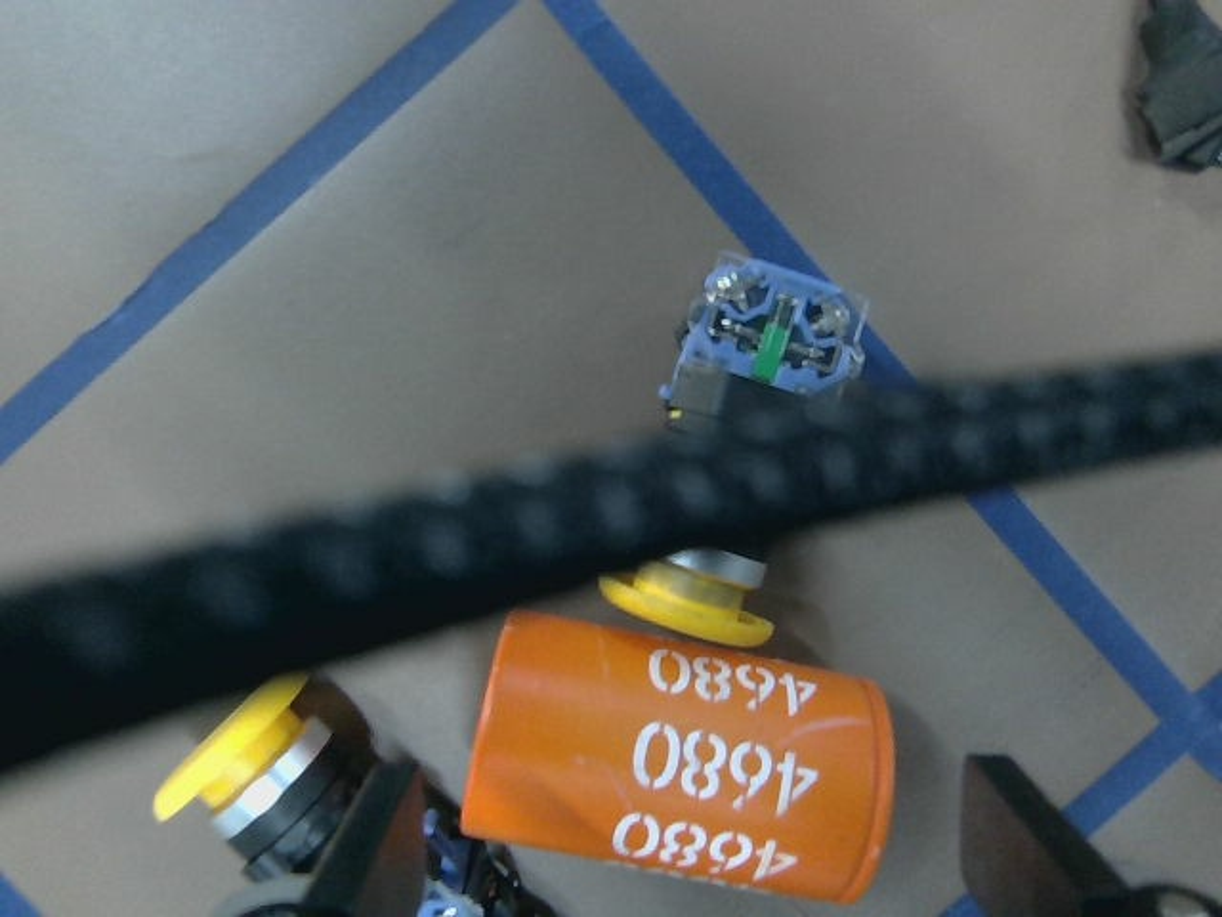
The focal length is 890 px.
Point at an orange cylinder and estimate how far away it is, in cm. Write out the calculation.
Position in the image: (652, 753)
Endpoints: (481, 720), (892, 798)
Apparent size = sqrt((892 - 481)^2 + (798 - 720)^2) = 418 px
Actual size ≈ 8.1 cm
Distance = focal length * actual size / apparent size = 890 * 8.1 / 418 = 17.2 cm
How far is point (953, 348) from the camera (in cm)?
21.0
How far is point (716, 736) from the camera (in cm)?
17.1
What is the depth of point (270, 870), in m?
0.184
